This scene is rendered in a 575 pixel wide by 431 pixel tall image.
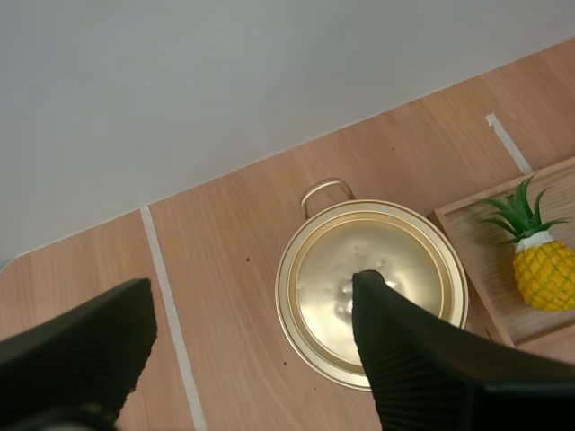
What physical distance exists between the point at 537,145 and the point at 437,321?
434mm

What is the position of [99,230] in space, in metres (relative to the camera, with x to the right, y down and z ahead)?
(-0.249, 0.020, 0.445)

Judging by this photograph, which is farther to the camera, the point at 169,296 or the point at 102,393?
the point at 169,296

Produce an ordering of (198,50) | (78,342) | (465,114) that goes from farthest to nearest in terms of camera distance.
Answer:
1. (465,114)
2. (198,50)
3. (78,342)

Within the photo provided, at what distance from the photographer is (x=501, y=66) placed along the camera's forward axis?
449 millimetres

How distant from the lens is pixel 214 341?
38.3 centimetres

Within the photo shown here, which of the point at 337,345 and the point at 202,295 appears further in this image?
the point at 202,295

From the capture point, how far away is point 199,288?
405 millimetres

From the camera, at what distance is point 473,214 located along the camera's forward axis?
0.388 m

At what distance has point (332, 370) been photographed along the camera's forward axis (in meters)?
0.296

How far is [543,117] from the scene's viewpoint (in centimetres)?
42.3

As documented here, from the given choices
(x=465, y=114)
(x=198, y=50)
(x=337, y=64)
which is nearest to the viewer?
(x=198, y=50)

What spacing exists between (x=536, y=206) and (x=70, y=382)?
384mm

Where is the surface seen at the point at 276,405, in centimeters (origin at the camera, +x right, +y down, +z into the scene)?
(-1.8, 19.6, 35.5)

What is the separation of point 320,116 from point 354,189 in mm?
96

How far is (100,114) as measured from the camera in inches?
11.35

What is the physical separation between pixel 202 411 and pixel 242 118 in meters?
0.307

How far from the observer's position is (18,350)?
6.6cm

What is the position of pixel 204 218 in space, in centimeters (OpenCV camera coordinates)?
(-11.1, 0.5, 43.3)

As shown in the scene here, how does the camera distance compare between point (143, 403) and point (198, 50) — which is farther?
point (143, 403)

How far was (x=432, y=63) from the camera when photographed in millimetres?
388

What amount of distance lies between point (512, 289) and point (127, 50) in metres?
0.412

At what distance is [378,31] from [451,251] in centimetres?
21.1
